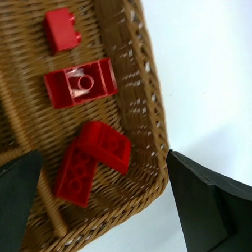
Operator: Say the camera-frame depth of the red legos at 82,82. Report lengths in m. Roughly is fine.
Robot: about 0.19 metres
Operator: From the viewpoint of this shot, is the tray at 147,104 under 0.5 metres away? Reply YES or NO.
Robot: YES
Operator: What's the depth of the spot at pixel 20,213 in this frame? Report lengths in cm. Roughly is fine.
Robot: about 11 centimetres
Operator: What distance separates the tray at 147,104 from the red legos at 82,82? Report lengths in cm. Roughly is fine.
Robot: about 7 centimetres
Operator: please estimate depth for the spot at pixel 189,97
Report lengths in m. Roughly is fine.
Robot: about 0.31 metres
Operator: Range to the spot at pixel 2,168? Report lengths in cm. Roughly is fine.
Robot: about 11 centimetres
